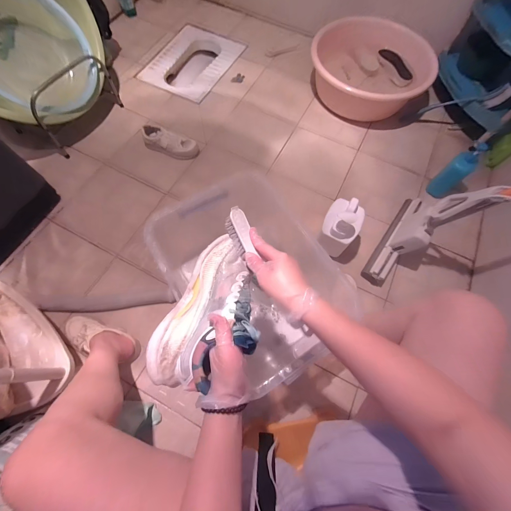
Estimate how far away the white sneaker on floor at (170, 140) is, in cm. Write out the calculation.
Opposite edges: (141, 132), (199, 153)
True size ≈ 25.7 cm
Size in pixels = √((199 − 141)² + (153 − 132)²) = 62 px
Focal length ≈ 250 px
Distance = focal length × true size ÷ size in pixels = 250 × 25.7 ÷ 62 = 103.6 cm
